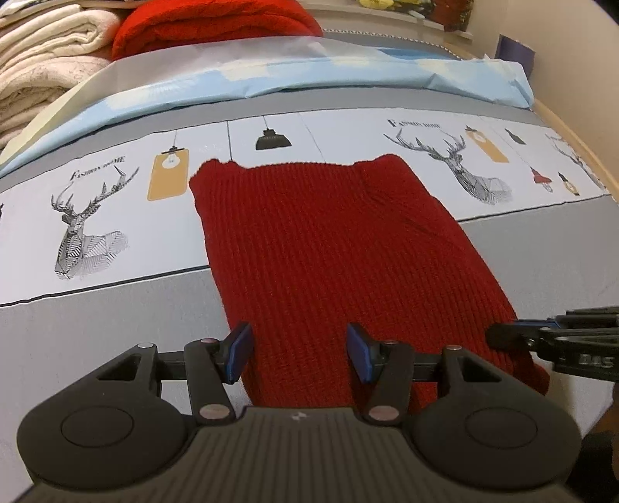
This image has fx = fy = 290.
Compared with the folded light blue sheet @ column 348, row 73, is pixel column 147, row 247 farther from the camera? No
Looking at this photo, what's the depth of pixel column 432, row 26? 1.039 m
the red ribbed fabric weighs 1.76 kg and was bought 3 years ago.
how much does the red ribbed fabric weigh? it weighs 1.76 kg.
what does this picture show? it shows black robot grippers around a red ribbed cloth item lying on grey fabric printed with deer and lamps.
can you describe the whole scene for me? a dark red ribbed piece of fabric is spread out on a grey surface with a white band of deer and lamp drawings. black gripper parts show at the bottom and right edge. behind it are a light blue sheet and some folded bedding, including a red piece.
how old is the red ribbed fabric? i can't tell its age from a photo.
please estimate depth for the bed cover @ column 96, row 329 0.259 m
